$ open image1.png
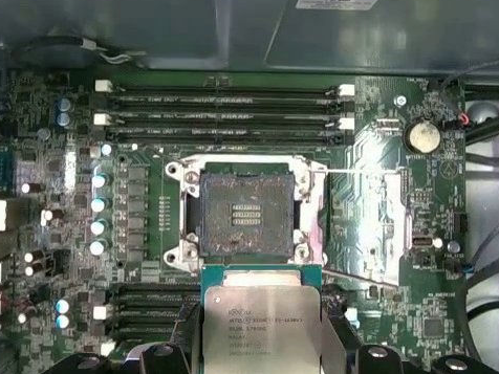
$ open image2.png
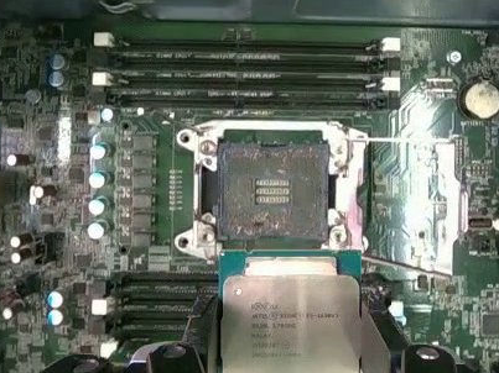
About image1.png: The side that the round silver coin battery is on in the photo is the right.
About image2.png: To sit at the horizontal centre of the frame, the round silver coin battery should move left.
